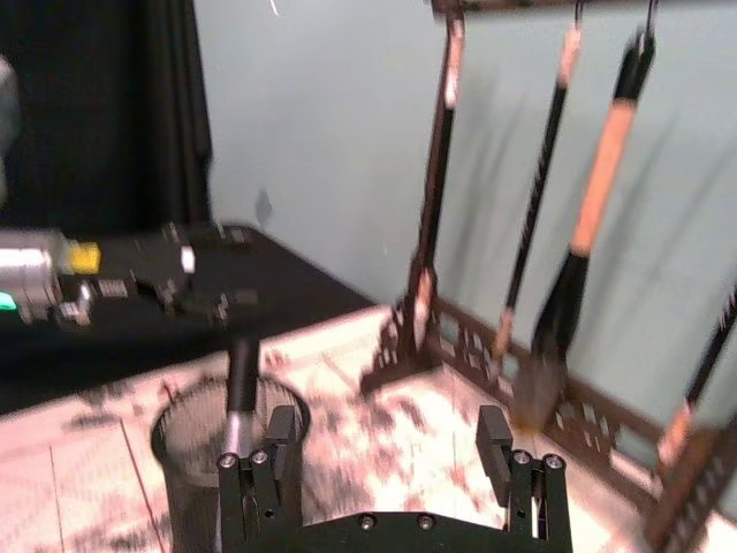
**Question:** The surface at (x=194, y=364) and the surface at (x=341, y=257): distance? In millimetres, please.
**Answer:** 352

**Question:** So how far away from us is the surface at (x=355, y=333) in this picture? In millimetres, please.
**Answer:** 594

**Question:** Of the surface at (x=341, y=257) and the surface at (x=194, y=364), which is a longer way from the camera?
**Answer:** surface at (x=341, y=257)

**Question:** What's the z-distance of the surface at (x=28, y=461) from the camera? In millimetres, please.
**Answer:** 402

